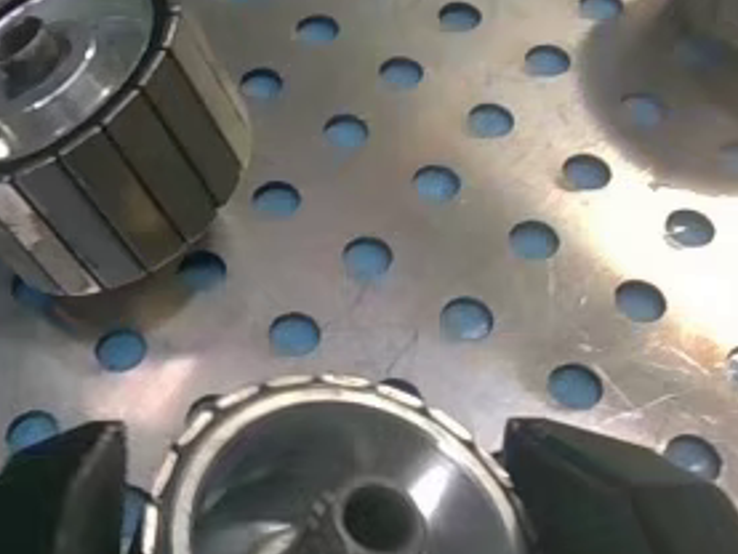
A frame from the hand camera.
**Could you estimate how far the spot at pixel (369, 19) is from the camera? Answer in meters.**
0.178 meters.

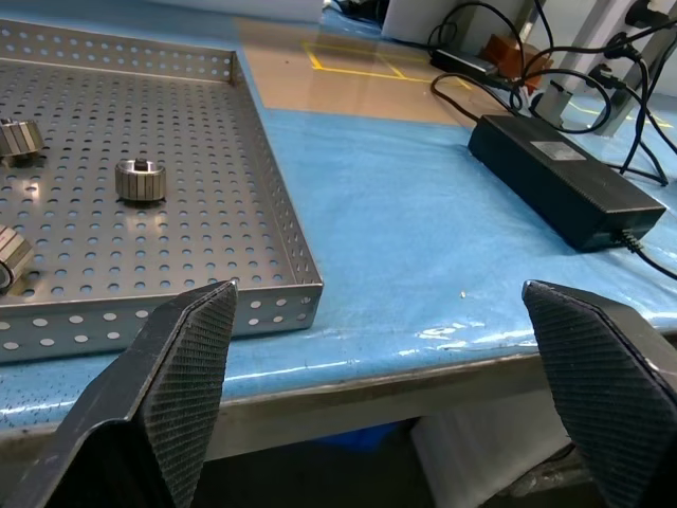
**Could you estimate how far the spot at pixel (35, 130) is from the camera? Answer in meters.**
0.310 meters.

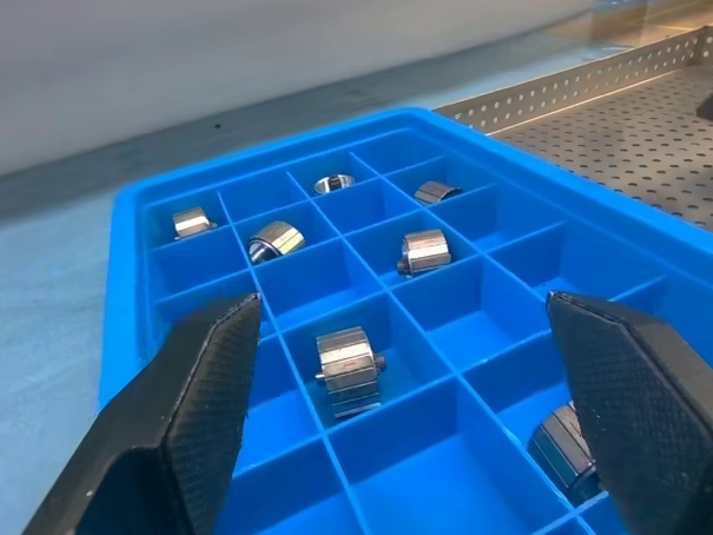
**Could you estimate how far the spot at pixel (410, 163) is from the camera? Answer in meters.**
0.360 meters.

